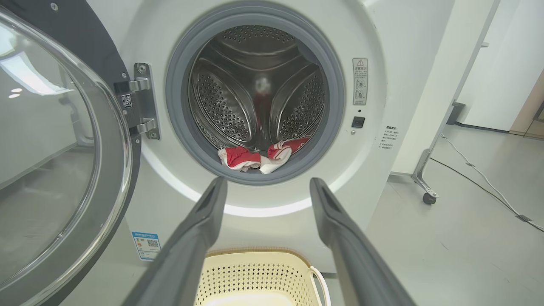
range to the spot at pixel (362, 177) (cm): 43.9
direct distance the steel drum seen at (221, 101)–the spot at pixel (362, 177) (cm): 51.1
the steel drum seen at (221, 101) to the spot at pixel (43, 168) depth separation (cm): 48.2
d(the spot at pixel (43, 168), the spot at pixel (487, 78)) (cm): 391.1
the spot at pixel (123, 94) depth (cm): 31.5
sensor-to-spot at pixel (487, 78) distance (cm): 249.3
